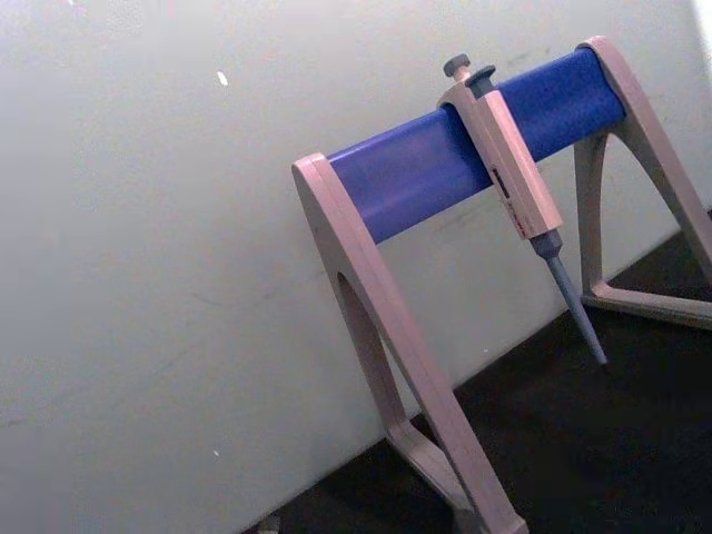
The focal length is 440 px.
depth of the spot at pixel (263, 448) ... 42.9 cm
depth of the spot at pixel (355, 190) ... 28.3 cm
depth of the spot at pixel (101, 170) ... 35.1 cm
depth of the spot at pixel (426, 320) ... 46.6 cm
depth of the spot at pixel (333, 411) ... 44.8 cm
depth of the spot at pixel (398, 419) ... 41.3 cm
